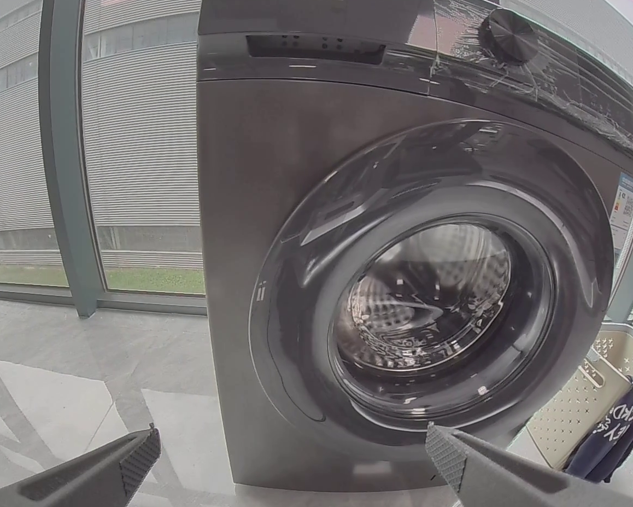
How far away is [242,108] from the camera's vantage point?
0.802 ft

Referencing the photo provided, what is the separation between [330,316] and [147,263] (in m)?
1.062

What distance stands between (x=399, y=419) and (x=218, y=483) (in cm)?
43.5

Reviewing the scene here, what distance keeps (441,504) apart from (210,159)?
2.603ft

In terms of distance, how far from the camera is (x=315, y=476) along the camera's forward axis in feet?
1.499

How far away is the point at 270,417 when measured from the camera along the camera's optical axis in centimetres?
38.6

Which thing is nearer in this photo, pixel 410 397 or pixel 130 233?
pixel 410 397

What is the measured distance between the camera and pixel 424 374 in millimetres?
444

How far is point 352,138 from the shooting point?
25.9 cm

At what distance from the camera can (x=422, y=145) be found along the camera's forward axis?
0.854 ft

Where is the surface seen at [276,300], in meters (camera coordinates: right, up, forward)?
(-0.039, -0.047, 0.278)

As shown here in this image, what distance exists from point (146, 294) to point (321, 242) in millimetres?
1148

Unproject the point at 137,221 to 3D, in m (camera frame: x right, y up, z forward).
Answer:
(-0.713, 0.144, 1.015)

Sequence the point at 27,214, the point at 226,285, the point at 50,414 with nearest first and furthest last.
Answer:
the point at 226,285, the point at 50,414, the point at 27,214

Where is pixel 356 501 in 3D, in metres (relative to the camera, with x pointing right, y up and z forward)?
(0.101, -0.534, 0.480)

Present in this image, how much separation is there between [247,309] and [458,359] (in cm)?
37.0

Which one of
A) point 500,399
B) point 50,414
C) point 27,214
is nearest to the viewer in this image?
point 500,399

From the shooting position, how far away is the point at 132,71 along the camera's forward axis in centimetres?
81.6

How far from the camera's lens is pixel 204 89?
23.7cm

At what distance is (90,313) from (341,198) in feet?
4.197

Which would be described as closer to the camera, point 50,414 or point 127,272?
point 50,414

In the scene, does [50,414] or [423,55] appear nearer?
[423,55]

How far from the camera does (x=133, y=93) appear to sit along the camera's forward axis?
0.845 meters
